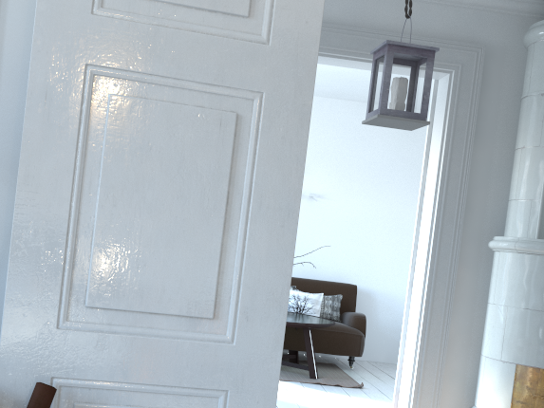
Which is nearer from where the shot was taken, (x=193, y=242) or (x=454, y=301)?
(x=193, y=242)

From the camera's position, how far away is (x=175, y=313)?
196 centimetres

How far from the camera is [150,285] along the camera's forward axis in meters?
1.95

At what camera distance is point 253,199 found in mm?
2019

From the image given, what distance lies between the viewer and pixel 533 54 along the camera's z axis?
5.09m

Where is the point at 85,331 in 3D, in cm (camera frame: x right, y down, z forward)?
(-43, 29, 191)

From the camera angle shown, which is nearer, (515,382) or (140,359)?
(140,359)

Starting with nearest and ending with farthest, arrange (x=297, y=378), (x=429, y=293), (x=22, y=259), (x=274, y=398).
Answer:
(x=22, y=259) → (x=274, y=398) → (x=429, y=293) → (x=297, y=378)

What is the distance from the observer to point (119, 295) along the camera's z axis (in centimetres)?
193

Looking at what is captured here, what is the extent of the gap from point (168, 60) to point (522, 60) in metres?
3.90

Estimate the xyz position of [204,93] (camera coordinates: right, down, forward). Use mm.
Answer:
(-159, -258, 1998)

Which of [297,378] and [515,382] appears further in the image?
[297,378]

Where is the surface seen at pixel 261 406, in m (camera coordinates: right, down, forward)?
(-0.02, 0.49, 2.01)

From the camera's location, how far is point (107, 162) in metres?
1.93

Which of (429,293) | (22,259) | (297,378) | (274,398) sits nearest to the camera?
(22,259)

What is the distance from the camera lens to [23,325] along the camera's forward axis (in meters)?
1.87

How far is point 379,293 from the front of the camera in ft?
30.5

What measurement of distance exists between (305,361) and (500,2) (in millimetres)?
4398

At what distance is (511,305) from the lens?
4856 mm

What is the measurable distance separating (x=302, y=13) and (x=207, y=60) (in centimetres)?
26

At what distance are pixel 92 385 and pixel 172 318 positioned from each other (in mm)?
242

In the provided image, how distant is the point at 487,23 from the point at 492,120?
600 mm

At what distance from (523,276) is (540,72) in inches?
46.5
